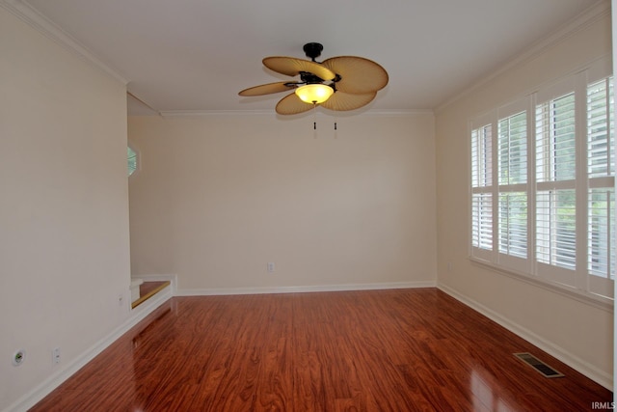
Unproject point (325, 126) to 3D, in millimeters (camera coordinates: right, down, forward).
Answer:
(250, -1172, 4297)

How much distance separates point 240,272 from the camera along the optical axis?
4.23 metres

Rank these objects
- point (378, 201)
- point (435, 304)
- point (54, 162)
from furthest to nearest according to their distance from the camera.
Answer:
point (378, 201), point (435, 304), point (54, 162)

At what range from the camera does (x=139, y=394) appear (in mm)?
2025

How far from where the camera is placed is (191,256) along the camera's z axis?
4.18m

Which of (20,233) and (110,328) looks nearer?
(20,233)

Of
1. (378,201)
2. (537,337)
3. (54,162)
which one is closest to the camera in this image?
(54,162)

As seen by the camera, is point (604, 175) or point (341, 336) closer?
point (604, 175)

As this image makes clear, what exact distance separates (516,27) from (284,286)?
3.81 metres

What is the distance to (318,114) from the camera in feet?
13.9

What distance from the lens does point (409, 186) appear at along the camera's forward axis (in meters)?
4.39

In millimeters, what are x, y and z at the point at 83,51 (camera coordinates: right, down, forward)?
(-1901, -1303, 2447)

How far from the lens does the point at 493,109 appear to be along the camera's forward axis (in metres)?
3.08

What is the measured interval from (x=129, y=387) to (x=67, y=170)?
5.62 feet

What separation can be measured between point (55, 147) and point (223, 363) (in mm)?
2116

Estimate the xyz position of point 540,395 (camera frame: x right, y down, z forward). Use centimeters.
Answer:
(155, 126, 193)

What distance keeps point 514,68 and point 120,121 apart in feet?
13.0

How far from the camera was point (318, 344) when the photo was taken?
105 inches

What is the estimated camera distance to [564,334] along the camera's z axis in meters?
2.32

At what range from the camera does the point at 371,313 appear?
3414mm

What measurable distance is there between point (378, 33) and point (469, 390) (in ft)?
8.89

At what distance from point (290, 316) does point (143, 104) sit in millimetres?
3299
